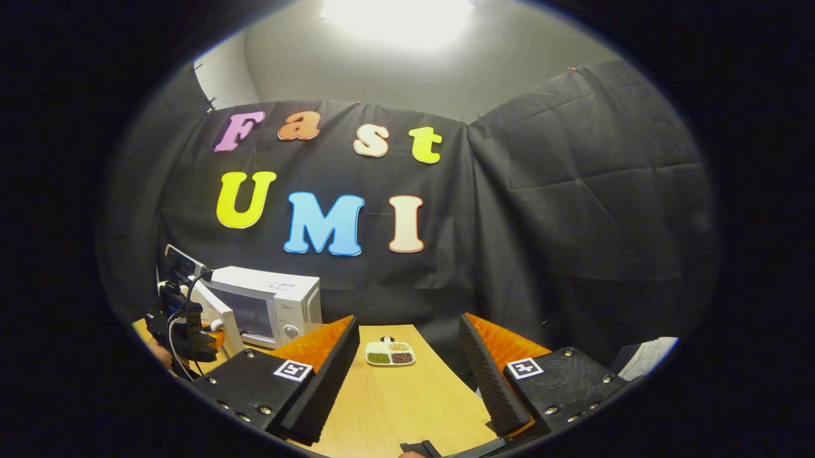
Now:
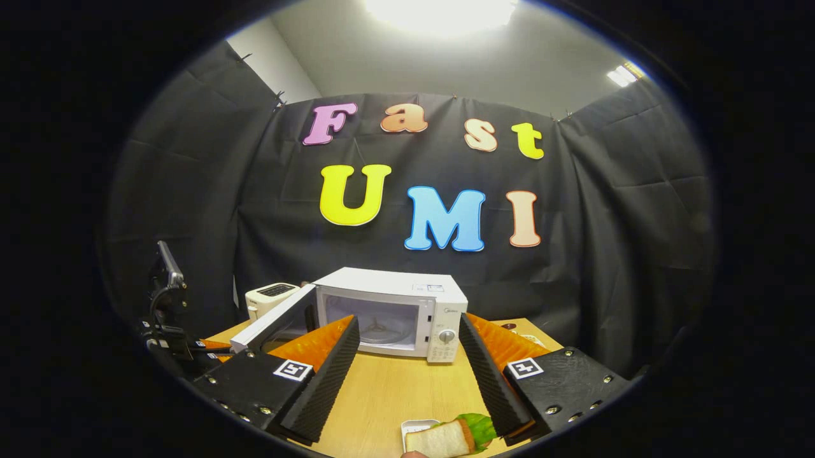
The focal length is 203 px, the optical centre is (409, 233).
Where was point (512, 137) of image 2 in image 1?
[407, 142]
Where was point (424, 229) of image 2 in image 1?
[301, 233]
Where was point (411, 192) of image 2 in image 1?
[292, 197]
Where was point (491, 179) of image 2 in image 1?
[374, 184]
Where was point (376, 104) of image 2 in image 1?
[282, 112]
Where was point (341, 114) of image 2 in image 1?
[250, 122]
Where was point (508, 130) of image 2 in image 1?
[405, 134]
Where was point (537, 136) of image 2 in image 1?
[437, 140]
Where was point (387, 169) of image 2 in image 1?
[272, 176]
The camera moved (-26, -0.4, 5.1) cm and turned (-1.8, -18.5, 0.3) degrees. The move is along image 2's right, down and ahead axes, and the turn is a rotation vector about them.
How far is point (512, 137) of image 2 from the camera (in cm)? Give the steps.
Same point in image 1: (407, 142)
Lens distortion: too large to triangulate
Depth ≈ 89.7 cm
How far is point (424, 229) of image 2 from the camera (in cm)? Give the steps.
Same point in image 1: (301, 233)
Lens distortion: too large to triangulate
Depth ≈ 85.5 cm
